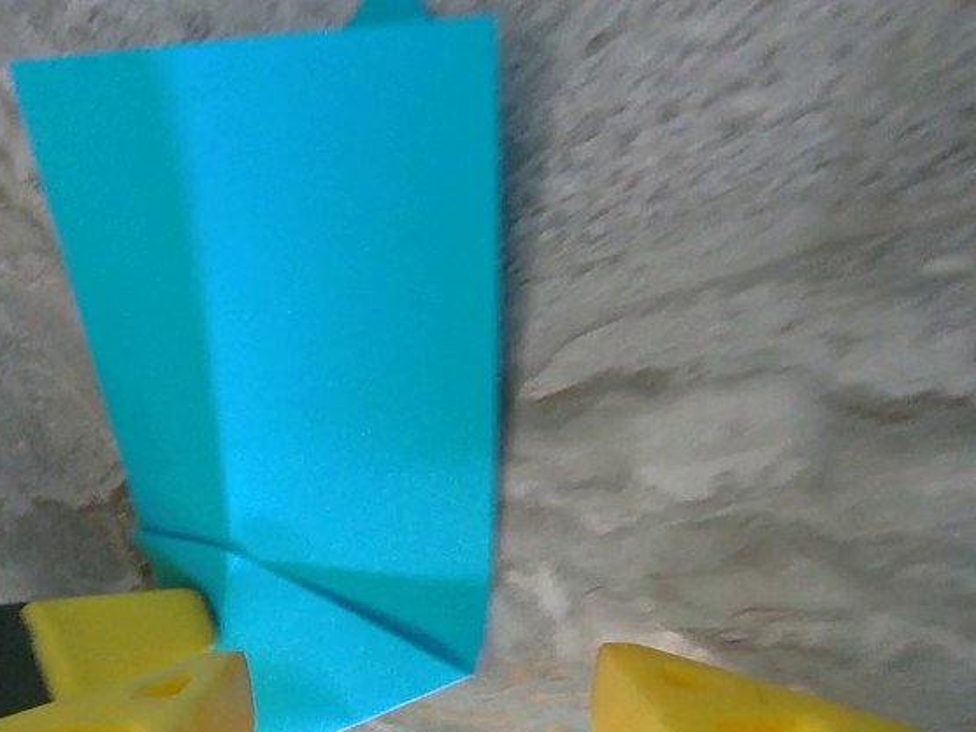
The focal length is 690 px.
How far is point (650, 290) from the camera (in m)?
0.088
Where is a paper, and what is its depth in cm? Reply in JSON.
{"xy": [276, 206], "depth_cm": 11.2}
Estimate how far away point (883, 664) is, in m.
0.085
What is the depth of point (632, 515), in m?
0.098
